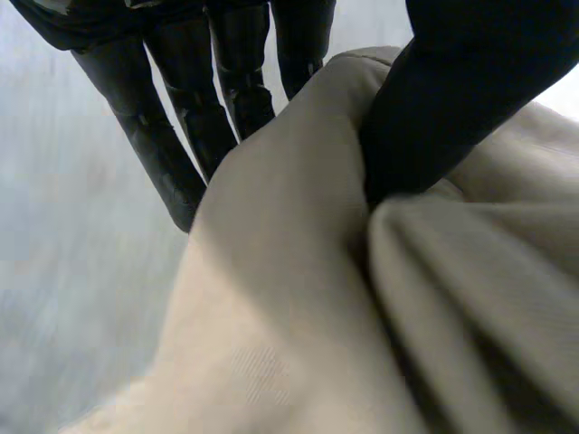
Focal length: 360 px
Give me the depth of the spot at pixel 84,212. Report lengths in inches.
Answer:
Approximately 18.4 in.
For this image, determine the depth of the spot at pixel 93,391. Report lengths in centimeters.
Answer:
Approximately 44.5 cm.
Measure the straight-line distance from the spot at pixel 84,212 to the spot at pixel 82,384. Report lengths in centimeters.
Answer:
Approximately 21.9 cm.
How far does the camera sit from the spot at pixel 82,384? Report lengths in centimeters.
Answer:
Approximately 44.3 cm.
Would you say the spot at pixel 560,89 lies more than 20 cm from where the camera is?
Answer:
Yes.
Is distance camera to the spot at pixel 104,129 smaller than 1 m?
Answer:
Yes.
